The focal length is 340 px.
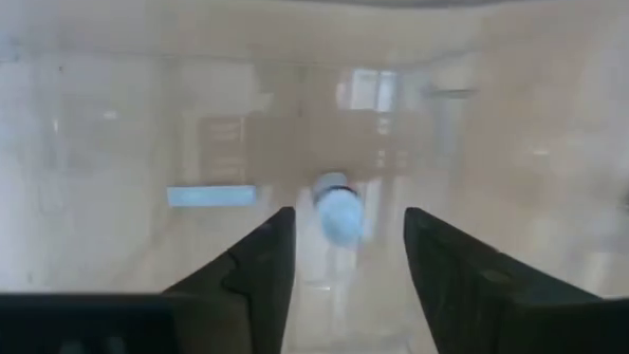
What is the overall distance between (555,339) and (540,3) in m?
0.152

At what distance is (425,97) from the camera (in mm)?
152

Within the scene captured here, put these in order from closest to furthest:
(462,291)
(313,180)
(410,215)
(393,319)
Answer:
(462,291) → (410,215) → (313,180) → (393,319)

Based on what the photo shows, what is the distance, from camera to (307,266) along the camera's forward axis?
17.0cm

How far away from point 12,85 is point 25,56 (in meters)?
0.014

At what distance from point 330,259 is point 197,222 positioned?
2.60 inches

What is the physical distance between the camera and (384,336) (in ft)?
0.602

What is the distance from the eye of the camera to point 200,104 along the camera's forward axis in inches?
5.78

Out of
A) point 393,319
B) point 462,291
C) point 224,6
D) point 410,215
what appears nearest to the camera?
point 462,291

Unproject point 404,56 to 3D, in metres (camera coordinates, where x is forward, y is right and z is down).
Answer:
(0.147, 0.039, -0.052)

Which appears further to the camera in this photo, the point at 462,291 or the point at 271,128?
the point at 271,128

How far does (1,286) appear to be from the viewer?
0.533ft

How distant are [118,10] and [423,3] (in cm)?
12.4

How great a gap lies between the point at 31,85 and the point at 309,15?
4.69 inches

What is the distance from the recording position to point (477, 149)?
0.160m

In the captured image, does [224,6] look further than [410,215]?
Yes

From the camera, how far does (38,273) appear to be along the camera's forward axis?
16.2cm

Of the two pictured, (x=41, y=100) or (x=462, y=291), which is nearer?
(x=462, y=291)

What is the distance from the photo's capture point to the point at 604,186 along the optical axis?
0.169 m

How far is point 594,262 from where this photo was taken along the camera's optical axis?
180mm

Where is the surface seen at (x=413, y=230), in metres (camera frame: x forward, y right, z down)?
(0.093, 0.027, 0.015)

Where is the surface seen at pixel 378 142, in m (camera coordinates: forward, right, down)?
(0.156, 0.029, -0.016)

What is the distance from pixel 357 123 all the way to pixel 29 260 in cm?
16.6
